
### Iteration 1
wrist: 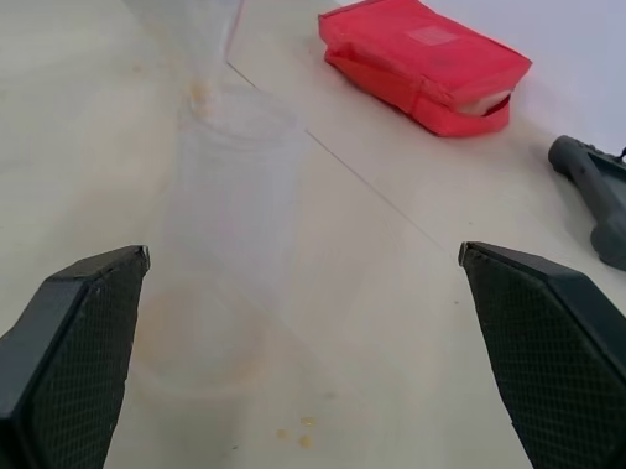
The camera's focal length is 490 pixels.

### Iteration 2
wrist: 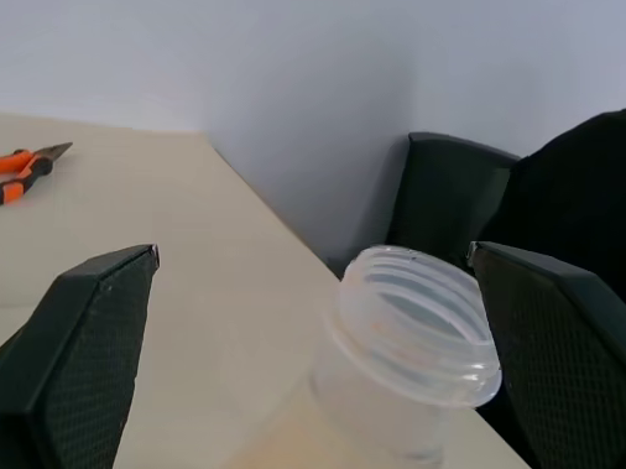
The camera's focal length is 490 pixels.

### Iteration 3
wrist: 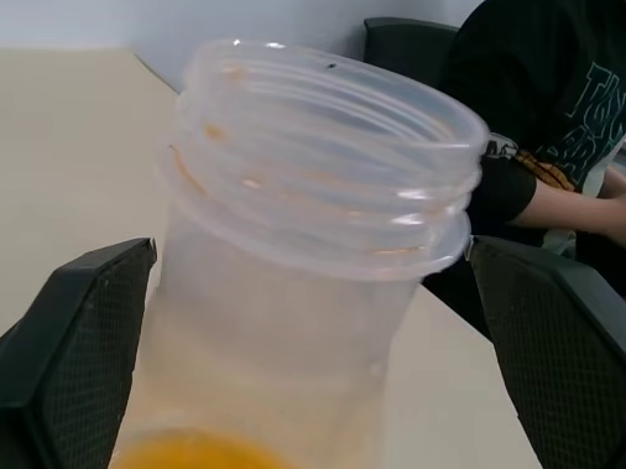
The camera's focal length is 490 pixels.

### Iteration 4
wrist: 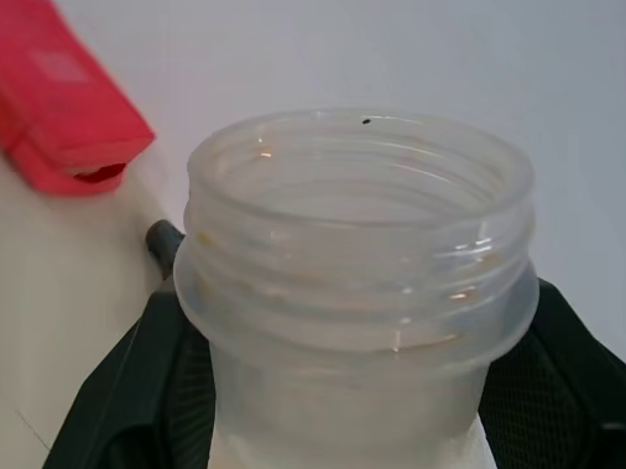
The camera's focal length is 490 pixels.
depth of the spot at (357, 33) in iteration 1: 622 mm.
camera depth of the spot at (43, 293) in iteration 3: 68 mm.
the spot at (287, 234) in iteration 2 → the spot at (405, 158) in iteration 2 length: 489 mm.
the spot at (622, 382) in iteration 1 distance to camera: 61 mm.
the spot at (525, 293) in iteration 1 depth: 80 mm.
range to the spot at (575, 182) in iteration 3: 811 mm.
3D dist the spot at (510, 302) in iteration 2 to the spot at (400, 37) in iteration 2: 871 mm.
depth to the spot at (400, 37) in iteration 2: 873 mm.
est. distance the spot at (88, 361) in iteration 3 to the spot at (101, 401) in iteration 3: 8 mm.
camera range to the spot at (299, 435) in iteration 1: 243 mm.
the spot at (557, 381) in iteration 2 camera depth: 74 mm.
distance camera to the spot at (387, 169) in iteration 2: 1015 mm.
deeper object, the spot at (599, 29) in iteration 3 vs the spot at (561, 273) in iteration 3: The spot at (599, 29) in iteration 3.
